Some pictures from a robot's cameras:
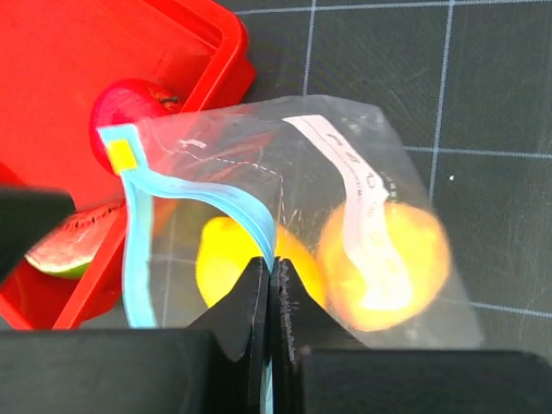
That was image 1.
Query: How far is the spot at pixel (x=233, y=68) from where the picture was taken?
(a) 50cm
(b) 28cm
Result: b
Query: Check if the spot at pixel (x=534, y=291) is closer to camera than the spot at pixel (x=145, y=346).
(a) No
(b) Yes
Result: a
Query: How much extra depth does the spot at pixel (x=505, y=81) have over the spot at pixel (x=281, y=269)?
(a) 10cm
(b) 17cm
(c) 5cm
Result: b
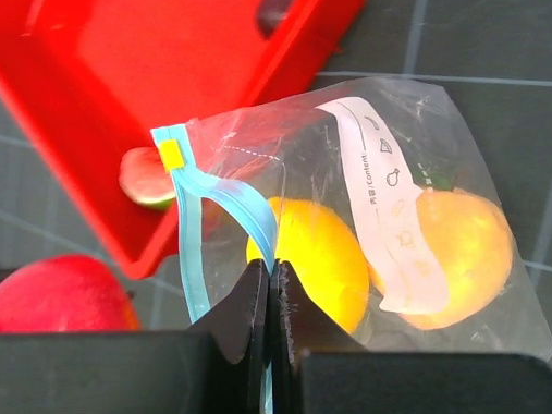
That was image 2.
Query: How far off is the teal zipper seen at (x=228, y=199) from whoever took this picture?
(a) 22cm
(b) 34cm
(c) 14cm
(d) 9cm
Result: c
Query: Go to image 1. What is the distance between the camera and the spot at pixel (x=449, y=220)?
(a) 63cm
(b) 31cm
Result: b
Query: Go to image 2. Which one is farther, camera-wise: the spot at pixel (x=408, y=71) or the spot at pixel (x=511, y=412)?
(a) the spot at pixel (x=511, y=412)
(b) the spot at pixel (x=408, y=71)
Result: b
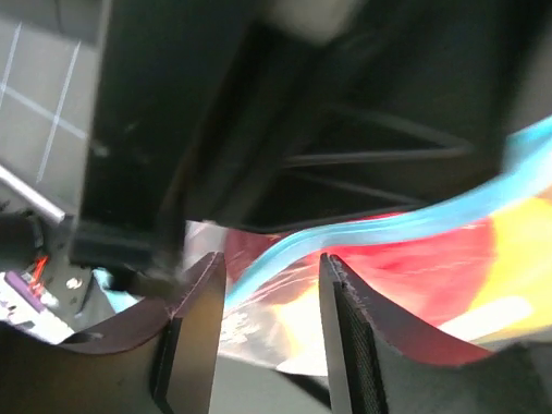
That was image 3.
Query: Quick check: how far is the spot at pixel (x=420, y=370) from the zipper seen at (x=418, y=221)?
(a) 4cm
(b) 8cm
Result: b
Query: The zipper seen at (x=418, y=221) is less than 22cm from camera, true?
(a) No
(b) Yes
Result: b
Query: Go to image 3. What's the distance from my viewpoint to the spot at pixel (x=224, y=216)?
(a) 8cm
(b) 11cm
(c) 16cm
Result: a
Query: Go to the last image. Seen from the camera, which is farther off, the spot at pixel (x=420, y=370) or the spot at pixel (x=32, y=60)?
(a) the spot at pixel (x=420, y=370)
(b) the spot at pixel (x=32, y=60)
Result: b
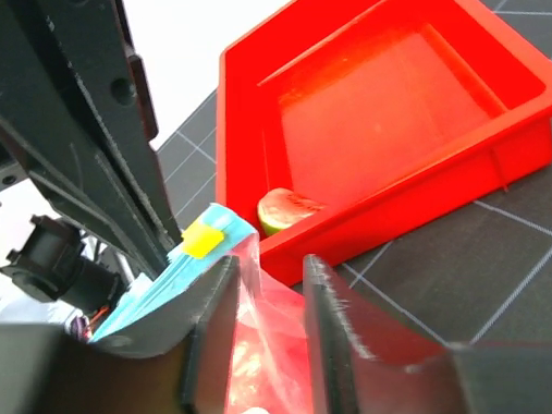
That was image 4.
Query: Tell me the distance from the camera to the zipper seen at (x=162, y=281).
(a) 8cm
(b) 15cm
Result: b
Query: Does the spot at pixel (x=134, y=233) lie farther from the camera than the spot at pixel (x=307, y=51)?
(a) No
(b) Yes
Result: a
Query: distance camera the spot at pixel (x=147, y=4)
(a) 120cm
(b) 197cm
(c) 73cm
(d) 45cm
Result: c
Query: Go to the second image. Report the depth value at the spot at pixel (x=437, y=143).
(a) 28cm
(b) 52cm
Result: a
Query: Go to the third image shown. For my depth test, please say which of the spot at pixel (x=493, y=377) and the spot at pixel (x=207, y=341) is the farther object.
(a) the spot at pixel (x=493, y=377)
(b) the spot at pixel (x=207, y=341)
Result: b
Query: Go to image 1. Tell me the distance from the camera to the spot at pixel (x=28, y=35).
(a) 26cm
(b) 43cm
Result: b
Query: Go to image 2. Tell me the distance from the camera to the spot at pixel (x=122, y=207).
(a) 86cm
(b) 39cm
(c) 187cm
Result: b
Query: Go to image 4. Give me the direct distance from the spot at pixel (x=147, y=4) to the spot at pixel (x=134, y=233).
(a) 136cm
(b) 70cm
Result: b
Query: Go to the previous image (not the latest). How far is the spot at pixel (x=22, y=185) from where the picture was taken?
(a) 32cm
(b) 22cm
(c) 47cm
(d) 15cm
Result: c
